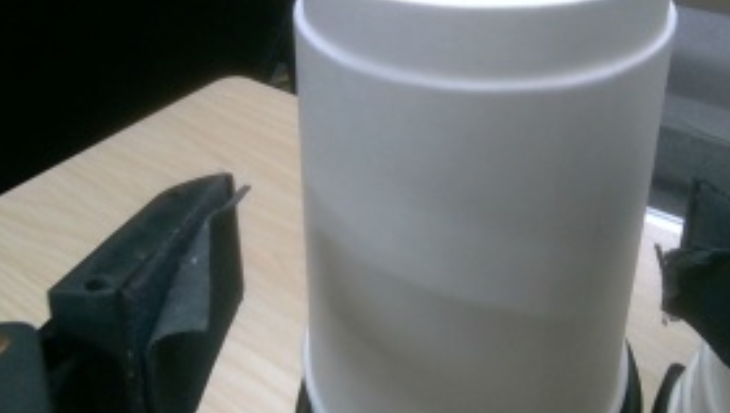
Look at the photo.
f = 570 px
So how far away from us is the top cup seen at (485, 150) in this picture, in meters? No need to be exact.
The camera is 0.09 meters from the top cup seen at (485, 150).
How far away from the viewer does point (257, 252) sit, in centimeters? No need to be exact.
Somewhere near 41 centimeters.
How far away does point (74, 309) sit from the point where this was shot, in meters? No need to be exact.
0.07 meters, roughly.
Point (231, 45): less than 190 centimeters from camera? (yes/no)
yes
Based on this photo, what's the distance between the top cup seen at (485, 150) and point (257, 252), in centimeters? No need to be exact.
Estimated: 33 centimeters.
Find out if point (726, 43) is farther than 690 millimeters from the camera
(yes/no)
yes
